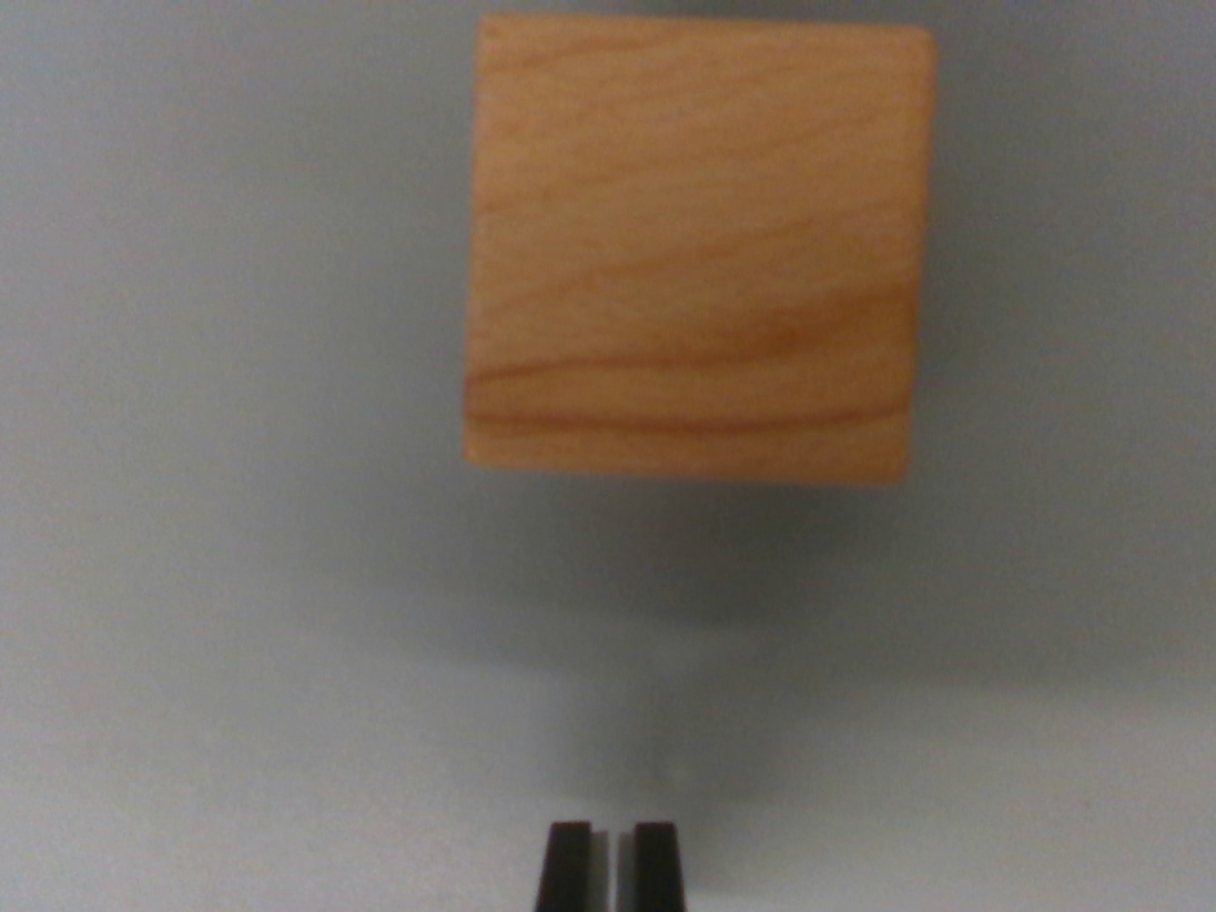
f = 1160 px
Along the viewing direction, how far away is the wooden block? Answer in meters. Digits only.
0.111
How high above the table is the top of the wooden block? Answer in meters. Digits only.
0.044
